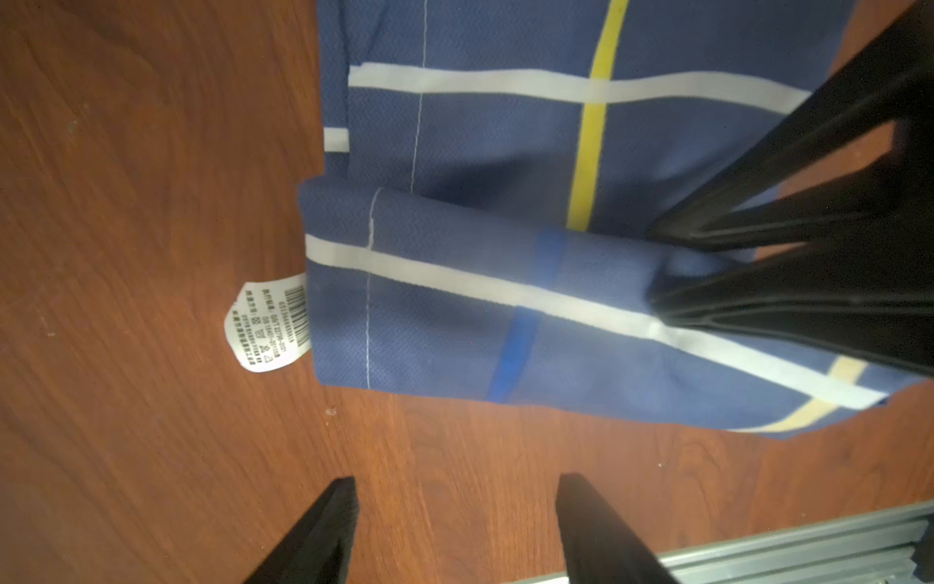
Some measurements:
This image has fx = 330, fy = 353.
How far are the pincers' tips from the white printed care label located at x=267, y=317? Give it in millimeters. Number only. 120
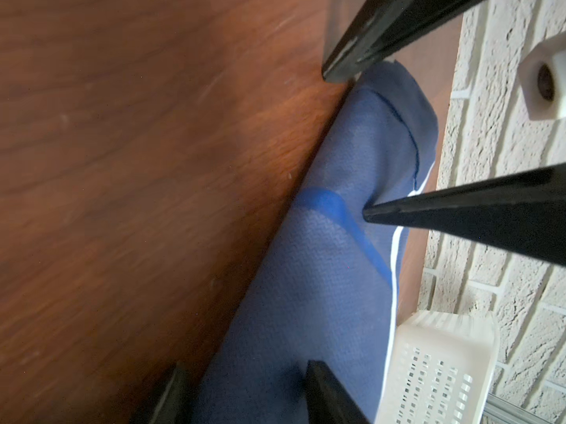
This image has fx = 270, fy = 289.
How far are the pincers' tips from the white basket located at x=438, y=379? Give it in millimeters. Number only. 353
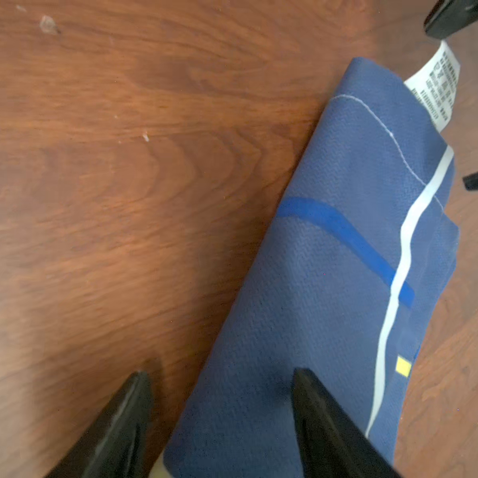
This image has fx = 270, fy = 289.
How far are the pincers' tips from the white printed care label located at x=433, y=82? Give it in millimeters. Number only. 226
